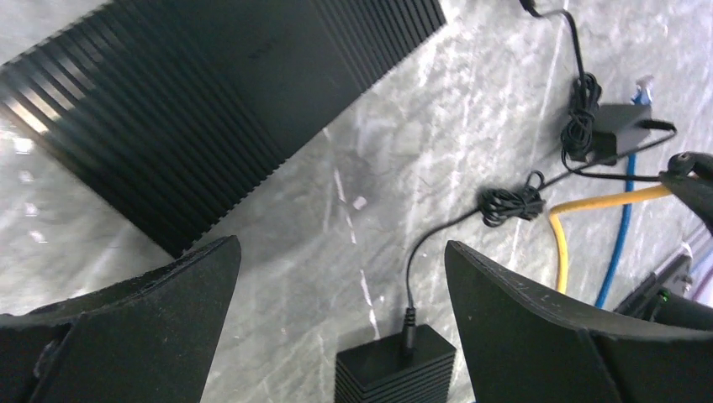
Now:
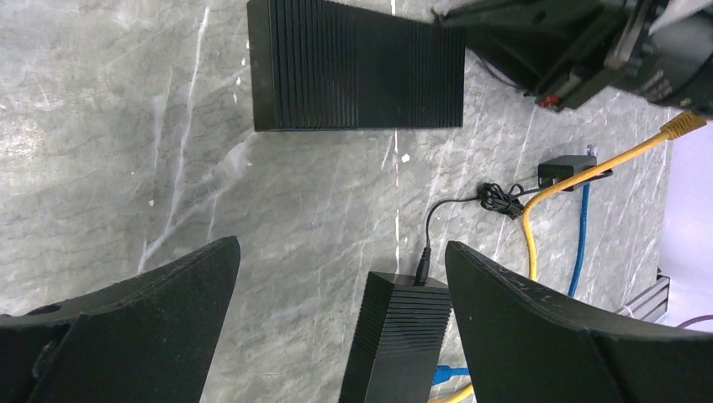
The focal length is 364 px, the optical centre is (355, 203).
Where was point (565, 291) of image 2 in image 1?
[606, 261]
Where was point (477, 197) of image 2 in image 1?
[478, 210]
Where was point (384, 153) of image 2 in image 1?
[324, 209]
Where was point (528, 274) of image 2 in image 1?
[557, 264]
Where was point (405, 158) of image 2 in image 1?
[359, 202]
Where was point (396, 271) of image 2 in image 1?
[375, 337]
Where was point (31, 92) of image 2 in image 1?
out of view
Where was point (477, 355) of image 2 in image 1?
on the gripper
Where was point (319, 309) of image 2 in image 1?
out of view
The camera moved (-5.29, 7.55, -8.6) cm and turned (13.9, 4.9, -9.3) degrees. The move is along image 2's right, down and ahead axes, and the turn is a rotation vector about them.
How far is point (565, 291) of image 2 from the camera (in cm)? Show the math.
Match in image 1: (606, 261)
Lens distortion: small
Without the rotation = (606, 261) rotated by (-13.9, -4.9, 9.3) degrees = (561, 391)
Parallax in y = 391 - 291 = 100 px
Pixels from centre = 391 - 203 = 188 px
Depth = (focal length * move down - pixels from centre * move ahead) / parallax = (364 * 7.55 - 188 * (-8.6)) / 100 = (2748.2 - (-1616.8)) / 100 = 4365 / 100 = 43.6 cm
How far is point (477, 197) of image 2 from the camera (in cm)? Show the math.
Match in image 1: (478, 210)
Lens distortion: small
Without the rotation = (478, 210) rotated by (-13.9, -4.9, 9.3) degrees = (438, 317)
Parallax in y = 317 - 197 = 120 px
Pixels from centre = 317 - 203 = 114 px
Depth = (focal length * move down - pixels from centre * move ahead) / parallax = (364 * 7.55 - 114 * (-8.6)) / 120 = (2748.2 - (-980.4)) / 120 = 3728.6 / 120 = 31.1 cm
